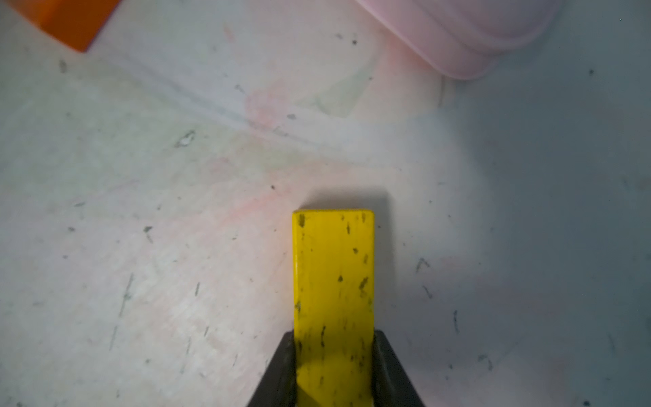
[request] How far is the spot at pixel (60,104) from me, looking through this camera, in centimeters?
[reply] 8.6 centimeters
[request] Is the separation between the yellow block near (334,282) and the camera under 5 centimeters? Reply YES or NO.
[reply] NO
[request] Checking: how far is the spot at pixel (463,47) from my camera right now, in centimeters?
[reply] 8.5 centimeters
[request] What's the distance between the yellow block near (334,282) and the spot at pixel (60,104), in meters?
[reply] 0.120 meters
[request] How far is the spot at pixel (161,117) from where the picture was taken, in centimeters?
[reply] 8.9 centimeters
